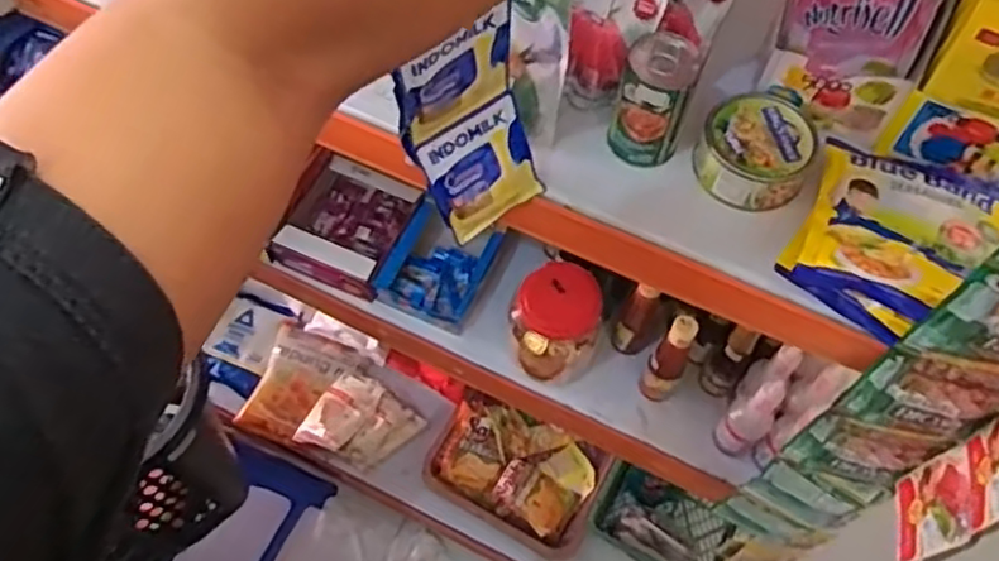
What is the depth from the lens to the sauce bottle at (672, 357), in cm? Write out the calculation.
Edge pixels: (690, 314), (649, 400)
Physical size across the line of sight ≈ 10.1 cm
Size in pixels = √((690 - 649)² + (400 - 314)²) = 95 px
Focal length ≈ 790 px
Depth = focal length · physical size / size in pixels = 790 · 10.1 / 95 = 84.0 cm
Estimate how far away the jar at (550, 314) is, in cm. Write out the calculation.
Edge pixels: (555, 260), (555, 383)
Physical size across the line of sight ≈ 13.6 cm
Size in pixels = 383 - 260 = 123 px
Depth = focal length · physical size / size in pixels = 790 · 13.6 / 123 = 87.3 cm
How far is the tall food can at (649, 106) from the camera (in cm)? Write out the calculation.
Edge pixels: (672, 32), (630, 164)
Physical size across the line of sight ≈ 9.8 cm
Size in pixels = √((672 - 630)² + (164 - 32)²) = 139 px
Depth = focal length · physical size / size in pixels = 790 · 9.8 / 139 = 55.7 cm
